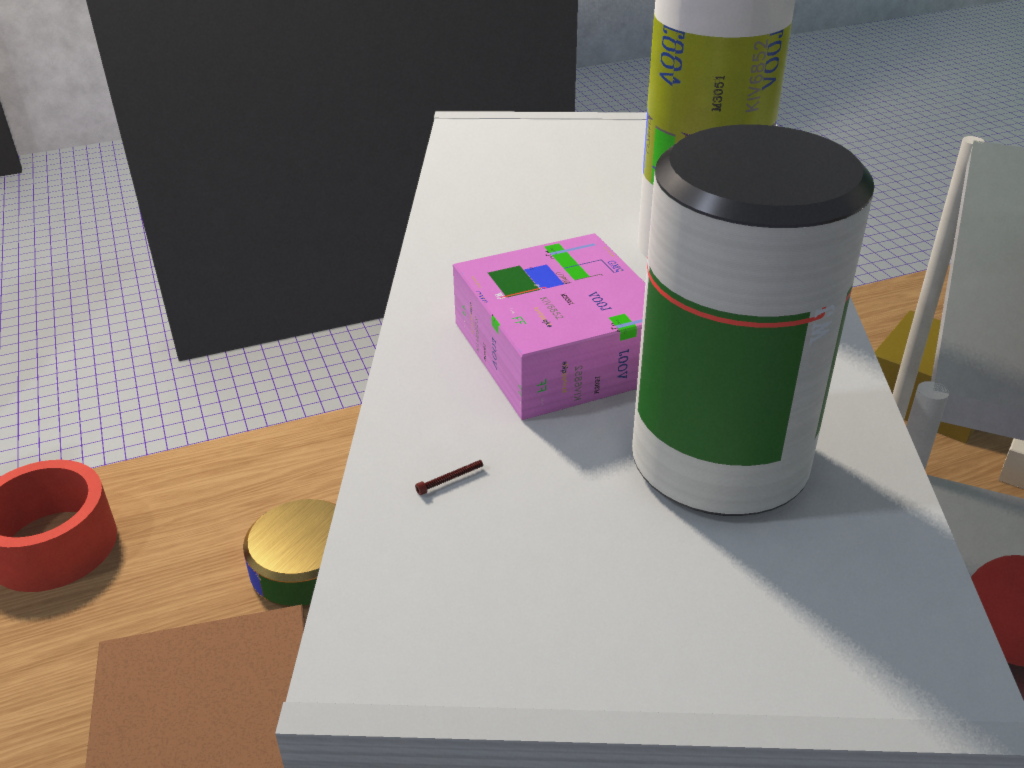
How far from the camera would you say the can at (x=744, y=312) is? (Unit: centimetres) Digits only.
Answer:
30.3
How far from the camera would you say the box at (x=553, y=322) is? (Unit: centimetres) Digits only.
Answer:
40.1
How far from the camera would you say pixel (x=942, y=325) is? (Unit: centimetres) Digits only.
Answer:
50.3
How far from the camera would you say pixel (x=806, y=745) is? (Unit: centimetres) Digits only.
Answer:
28.5
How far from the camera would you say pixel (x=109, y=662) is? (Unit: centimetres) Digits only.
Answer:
63.2
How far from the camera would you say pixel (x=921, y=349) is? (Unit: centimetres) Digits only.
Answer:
76.1
